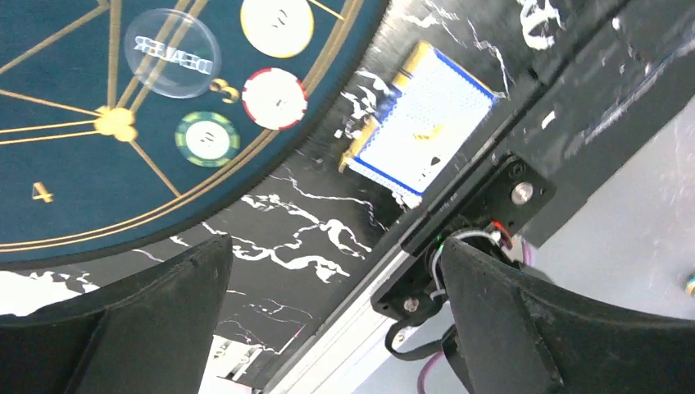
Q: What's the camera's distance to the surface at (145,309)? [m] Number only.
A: 0.084
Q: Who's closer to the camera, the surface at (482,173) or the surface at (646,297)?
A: surface at (482,173)
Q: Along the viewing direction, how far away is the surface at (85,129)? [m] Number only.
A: 0.225
